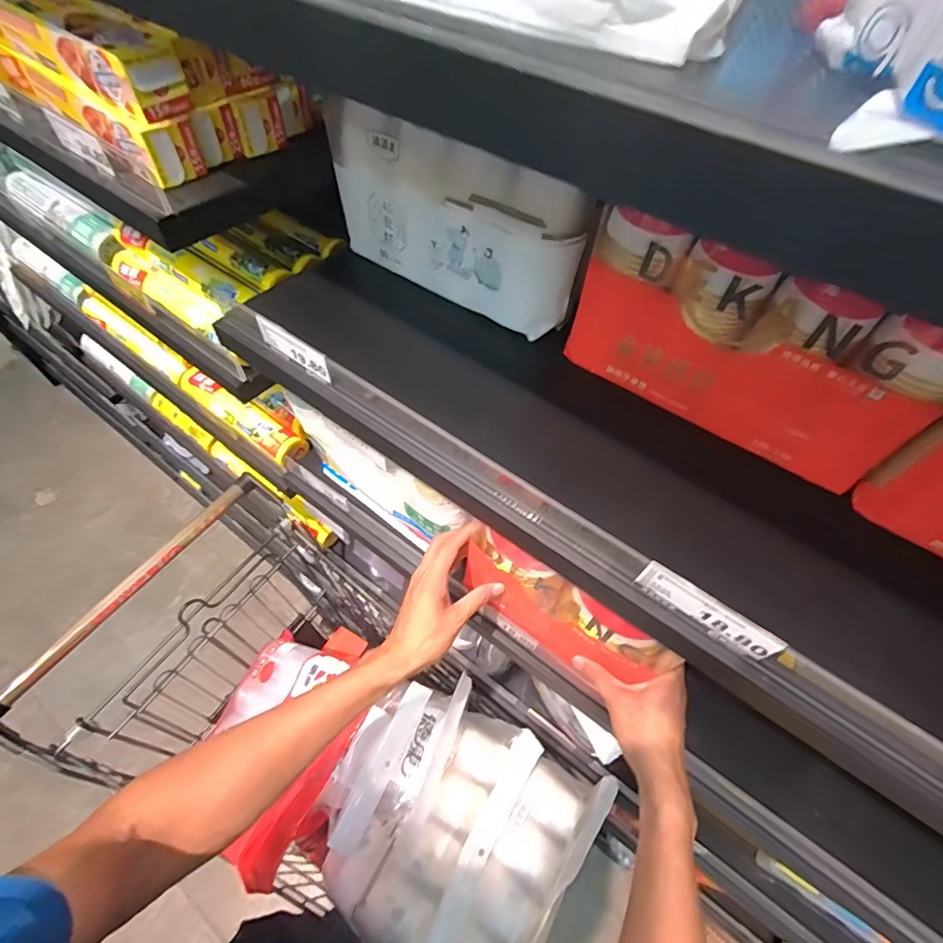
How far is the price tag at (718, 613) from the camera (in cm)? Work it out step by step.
Edges: (641, 572), (774, 656)
Physical span ~ 10.7 cm
Span in the image = sqrt((774 - 641)**2 + (656 - 572)**2) = 157 px
Focal length ~ 480 px
Distance from the camera = focal length * physical span / span in the image = 480 * 10.7 / 157 = 32.7 cm
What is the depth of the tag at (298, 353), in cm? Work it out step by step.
Edges: (255, 315), (330, 384)
Physical span ~ 9.6 cm
Span in the image = sqrt((330 - 255)**2 + (384 - 315)**2) = 102 px
Distance from the camera = focal length * physical span / span in the image = 480 * 9.6 / 102 = 45.2 cm
